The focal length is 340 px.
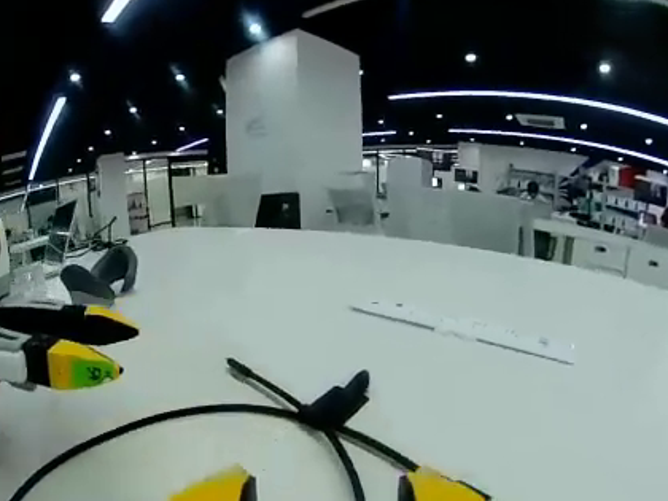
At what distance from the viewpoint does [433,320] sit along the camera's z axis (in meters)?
0.41

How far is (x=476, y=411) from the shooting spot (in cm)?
22.6

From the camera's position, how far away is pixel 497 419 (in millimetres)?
213

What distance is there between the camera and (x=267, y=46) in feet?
9.38

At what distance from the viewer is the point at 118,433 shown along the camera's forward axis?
0.622 ft

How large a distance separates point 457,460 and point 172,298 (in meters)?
0.51

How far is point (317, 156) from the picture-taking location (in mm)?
3114

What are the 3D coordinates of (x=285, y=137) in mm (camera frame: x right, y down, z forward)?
(-432, -1056, 2953)

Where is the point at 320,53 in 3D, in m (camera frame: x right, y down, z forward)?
(-0.115, -2.004, 2.944)

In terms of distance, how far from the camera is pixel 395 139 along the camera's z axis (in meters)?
5.91

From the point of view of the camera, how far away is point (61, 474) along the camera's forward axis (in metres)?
0.14

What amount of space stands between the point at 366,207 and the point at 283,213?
2.273ft

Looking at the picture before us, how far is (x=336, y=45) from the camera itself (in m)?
3.10

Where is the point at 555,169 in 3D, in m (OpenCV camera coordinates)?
(3.865, -1.624, 4.872)

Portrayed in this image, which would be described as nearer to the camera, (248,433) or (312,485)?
(312,485)

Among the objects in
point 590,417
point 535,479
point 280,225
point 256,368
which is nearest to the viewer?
point 535,479

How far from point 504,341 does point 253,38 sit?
11.626 feet

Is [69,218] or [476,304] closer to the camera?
[476,304]

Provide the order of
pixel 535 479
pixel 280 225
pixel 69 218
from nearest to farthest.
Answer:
pixel 535 479, pixel 69 218, pixel 280 225

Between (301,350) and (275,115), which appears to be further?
(275,115)

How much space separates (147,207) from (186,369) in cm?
653.4

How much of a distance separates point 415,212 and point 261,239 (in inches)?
21.65

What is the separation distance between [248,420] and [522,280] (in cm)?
59.8
